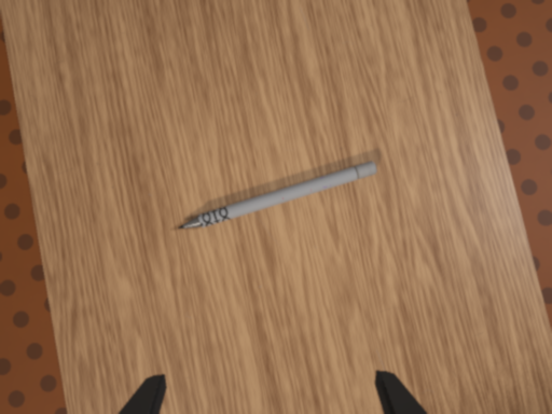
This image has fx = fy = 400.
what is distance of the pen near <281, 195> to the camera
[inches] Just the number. 9.8
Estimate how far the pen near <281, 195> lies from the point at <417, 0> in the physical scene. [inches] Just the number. 6.2
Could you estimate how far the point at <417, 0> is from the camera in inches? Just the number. 10.4
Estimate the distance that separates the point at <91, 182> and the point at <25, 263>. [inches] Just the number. 2.6
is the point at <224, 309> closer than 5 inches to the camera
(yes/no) no
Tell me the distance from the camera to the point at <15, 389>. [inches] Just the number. 9.9
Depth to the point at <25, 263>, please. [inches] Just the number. 10.1
